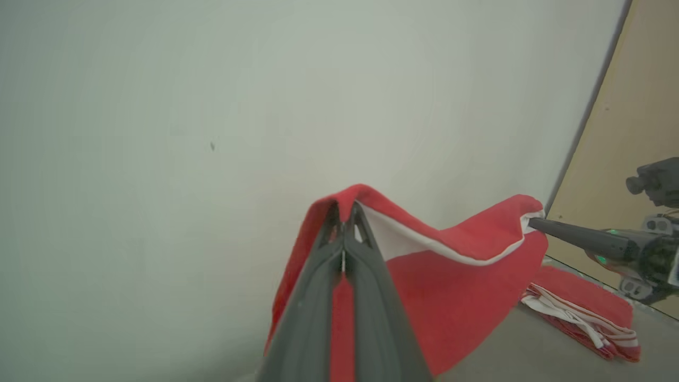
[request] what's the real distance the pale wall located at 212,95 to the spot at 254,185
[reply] Approx. 122 millimeters
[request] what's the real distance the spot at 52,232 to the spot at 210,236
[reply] Approx. 155 millimeters
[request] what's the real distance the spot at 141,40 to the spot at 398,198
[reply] Approx. 464 millimeters
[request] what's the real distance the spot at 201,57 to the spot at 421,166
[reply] Approx. 438 millimeters
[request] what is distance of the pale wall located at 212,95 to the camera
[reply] Approx. 297 millimeters
